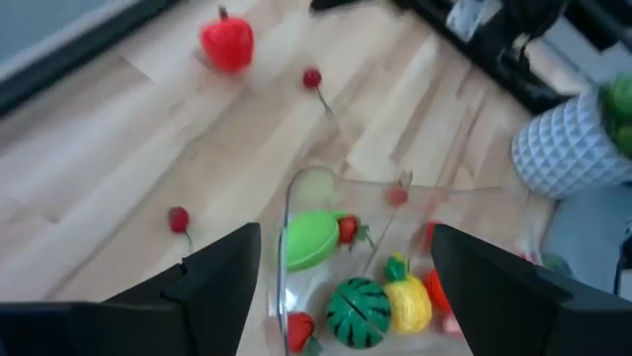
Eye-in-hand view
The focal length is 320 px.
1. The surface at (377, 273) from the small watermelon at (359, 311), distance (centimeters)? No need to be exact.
9 centimeters
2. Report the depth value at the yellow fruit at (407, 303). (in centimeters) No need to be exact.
31 centimeters
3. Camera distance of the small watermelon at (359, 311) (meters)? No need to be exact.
0.28 meters
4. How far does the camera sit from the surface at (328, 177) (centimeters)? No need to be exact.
38 centimeters
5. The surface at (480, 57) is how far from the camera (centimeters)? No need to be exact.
54 centimeters
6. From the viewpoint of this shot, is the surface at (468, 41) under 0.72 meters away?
Yep
